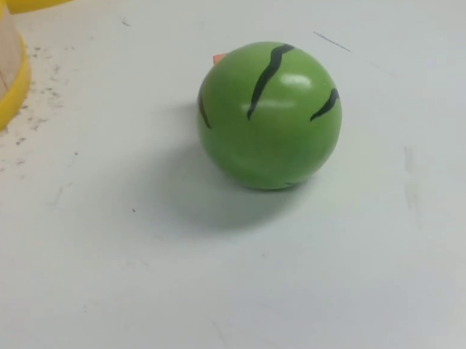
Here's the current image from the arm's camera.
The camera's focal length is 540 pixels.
sensor-to-green ball distance - 25.2 cm.
the green ball physical width - 7.1 cm.
